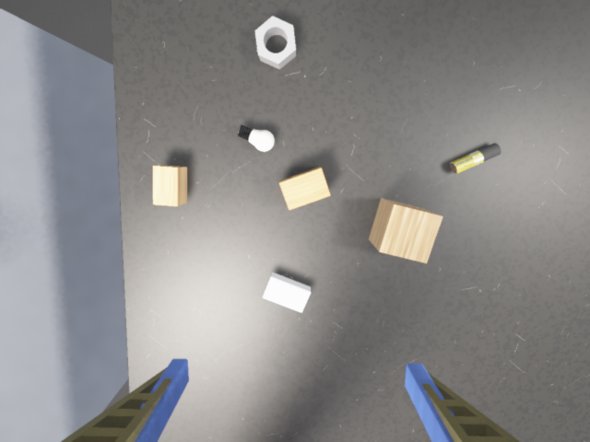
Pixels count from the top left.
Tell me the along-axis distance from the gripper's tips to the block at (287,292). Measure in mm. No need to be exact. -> 244 millimetres
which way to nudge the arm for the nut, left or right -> left
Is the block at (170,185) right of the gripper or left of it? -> left
